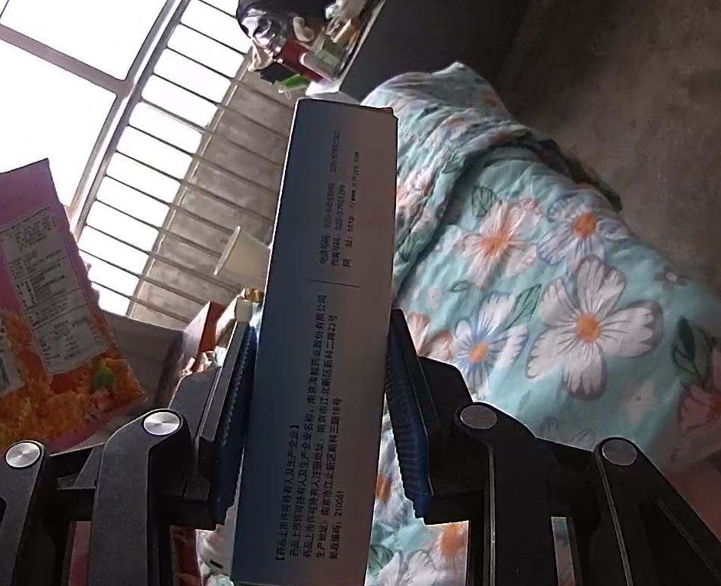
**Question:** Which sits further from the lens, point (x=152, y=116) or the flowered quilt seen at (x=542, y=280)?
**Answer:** point (x=152, y=116)

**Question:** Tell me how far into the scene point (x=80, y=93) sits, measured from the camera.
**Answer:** around 2.06 meters

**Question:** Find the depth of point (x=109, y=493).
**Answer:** around 0.06 meters

